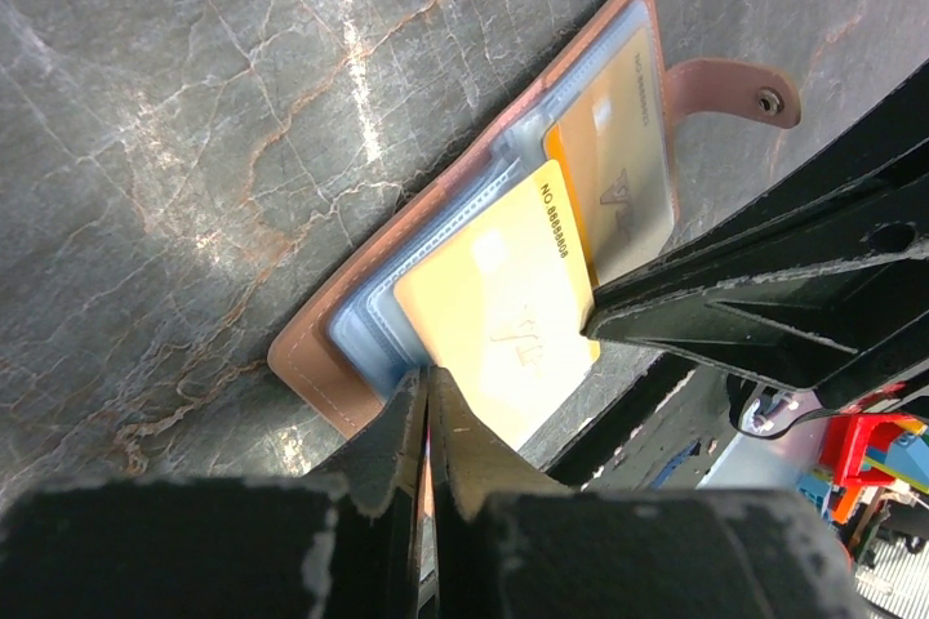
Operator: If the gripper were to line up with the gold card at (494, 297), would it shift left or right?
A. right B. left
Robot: A
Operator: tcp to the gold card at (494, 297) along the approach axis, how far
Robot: 0.018 m.
